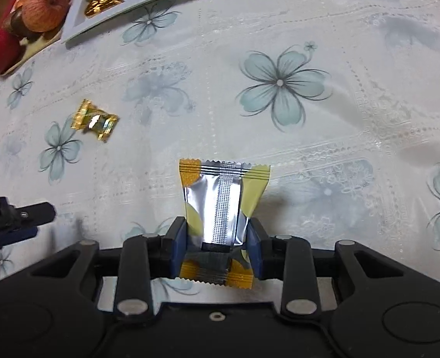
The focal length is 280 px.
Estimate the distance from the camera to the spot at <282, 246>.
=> The depth is 101 millimeters.
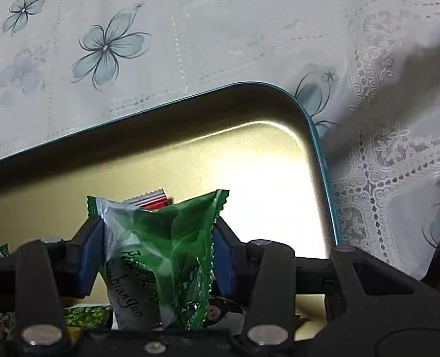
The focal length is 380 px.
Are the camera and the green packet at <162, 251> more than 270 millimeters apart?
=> Nope.
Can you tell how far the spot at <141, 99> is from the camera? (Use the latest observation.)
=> 275 millimeters from the camera.
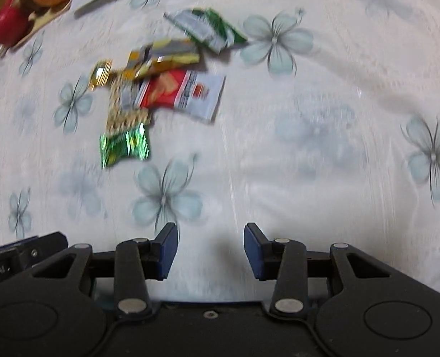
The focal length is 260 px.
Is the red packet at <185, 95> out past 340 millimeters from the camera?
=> Nope.
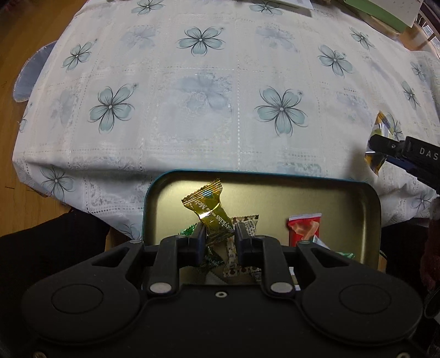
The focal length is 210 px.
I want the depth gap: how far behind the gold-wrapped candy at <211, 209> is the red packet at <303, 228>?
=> The gap is 74 millimeters.
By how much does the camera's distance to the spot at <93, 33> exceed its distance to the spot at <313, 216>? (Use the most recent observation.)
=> Just about 45 millimeters.
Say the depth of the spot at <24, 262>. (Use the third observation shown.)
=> 128 millimeters, roughly.
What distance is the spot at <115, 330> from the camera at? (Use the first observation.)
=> Close to 50 millimeters.
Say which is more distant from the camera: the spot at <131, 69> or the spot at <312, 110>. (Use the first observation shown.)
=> Looks like the spot at <131, 69>.
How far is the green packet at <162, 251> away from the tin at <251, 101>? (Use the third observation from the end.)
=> Around 119 millimeters.
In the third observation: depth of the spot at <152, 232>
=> It's about 246 millimeters away.
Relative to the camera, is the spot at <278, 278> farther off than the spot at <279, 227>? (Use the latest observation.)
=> Nope.
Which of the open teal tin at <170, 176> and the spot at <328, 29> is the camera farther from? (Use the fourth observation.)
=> Probably the spot at <328, 29>.
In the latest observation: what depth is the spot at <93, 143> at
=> 252 millimeters.
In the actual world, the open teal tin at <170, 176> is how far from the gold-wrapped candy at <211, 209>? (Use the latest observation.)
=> Roughly 90 millimeters in a straight line.
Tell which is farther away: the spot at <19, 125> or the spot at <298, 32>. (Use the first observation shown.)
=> The spot at <19, 125> is farther.
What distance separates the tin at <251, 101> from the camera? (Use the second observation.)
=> It's roughly 219 millimeters from the lens.
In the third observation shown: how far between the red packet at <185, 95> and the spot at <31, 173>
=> Around 252 millimeters, point to point.
